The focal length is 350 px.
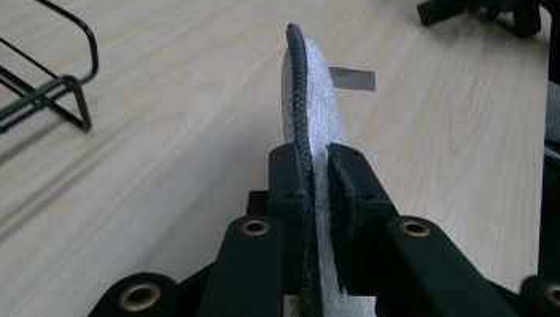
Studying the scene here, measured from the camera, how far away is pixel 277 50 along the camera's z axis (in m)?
0.278

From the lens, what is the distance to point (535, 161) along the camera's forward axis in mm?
273

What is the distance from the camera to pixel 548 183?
0.346m

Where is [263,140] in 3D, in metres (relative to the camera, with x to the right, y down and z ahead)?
(-0.011, -0.011, 0.223)

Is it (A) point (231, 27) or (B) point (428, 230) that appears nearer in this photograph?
(B) point (428, 230)

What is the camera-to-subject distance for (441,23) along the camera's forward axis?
1.202 feet

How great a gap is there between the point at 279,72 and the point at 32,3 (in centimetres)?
18.4

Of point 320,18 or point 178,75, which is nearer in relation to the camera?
point 178,75

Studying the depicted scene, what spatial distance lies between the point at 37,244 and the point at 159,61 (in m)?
0.138

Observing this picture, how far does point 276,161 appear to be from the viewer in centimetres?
9.6

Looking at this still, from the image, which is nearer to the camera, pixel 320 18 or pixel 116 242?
pixel 116 242

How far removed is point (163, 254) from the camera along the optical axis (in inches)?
6.69

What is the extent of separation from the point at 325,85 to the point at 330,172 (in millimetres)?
54

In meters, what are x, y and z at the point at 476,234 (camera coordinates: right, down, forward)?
(0.125, 0.049, 0.219)

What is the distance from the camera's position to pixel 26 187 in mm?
173

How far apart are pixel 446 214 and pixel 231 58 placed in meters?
0.186

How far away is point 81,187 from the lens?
0.588ft

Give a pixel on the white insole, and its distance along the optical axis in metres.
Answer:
[320,109], 0.126 metres
